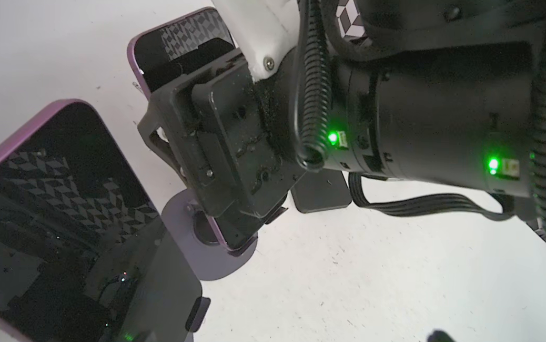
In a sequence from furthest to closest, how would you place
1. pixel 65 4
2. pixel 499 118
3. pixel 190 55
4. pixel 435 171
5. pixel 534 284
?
1. pixel 534 284
2. pixel 65 4
3. pixel 190 55
4. pixel 435 171
5. pixel 499 118

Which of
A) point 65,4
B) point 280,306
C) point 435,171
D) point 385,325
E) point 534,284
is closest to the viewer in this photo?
point 435,171

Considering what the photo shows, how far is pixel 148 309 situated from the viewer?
0.189 metres

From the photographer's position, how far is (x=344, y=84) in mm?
130

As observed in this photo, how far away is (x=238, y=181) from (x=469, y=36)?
107 millimetres

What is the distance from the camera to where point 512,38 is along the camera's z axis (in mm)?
79

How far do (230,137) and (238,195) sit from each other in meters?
0.029

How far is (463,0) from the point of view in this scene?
76mm

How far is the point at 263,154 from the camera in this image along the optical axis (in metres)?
0.169

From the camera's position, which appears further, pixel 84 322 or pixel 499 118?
pixel 84 322

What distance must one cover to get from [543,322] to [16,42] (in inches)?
25.30

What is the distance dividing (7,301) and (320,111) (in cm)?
12.3

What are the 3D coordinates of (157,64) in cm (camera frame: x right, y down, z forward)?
(-6.7, -5.8, 20.6)

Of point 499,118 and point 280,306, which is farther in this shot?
point 280,306

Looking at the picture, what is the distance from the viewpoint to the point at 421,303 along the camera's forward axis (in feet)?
1.224

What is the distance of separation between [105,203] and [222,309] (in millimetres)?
168

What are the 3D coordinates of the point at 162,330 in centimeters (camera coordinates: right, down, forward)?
(-6.0, 8.1, 20.2)

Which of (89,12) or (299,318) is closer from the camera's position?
(299,318)

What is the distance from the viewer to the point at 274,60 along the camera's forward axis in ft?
0.506

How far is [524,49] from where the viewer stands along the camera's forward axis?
3.48 inches

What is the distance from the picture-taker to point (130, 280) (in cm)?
17.5

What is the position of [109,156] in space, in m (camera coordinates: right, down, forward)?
(-0.069, -0.006, 0.153)

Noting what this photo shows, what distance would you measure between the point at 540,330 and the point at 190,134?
481 mm
